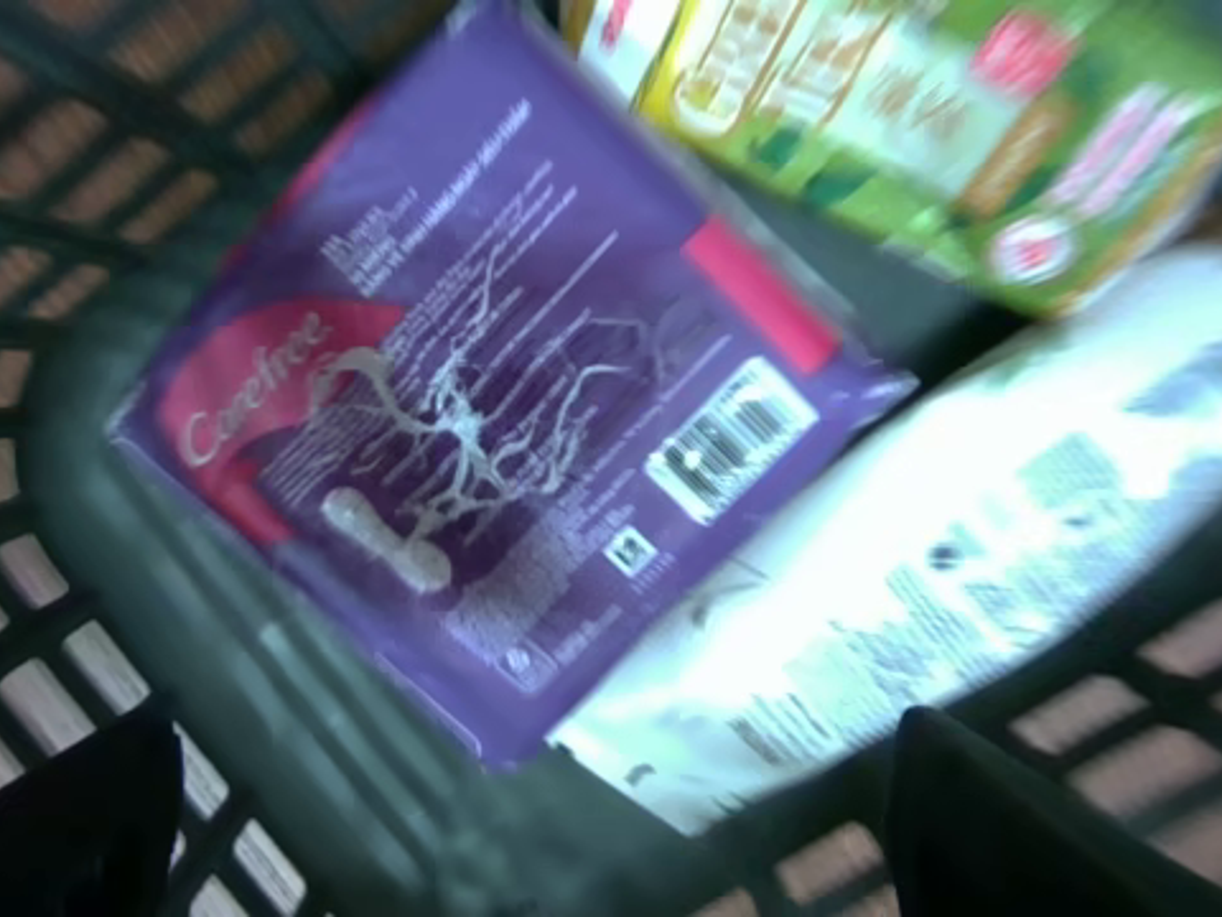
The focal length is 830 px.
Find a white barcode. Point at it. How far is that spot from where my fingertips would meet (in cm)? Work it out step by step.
Where the fingertips would meet: at (511, 754), depth ≈ 9.5 cm
White barcode: at (752, 421), depth ≈ 17.8 cm
Forward = object depth - fingertip depth = 17.8 - 9.5 = 8.3 cm
Right of the fingertips ≈ 5.1 cm
Down from the fingertips ≈ -4.2 cm
Straight-line distance = sqrt(forward^2 + right^2 + down^2) = sqrt(8.3^2 + 5.1^2 + (-4.2)^2) = 10.6 cm
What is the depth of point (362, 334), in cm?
18.3
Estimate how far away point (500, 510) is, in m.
0.18
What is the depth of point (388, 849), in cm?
24.9
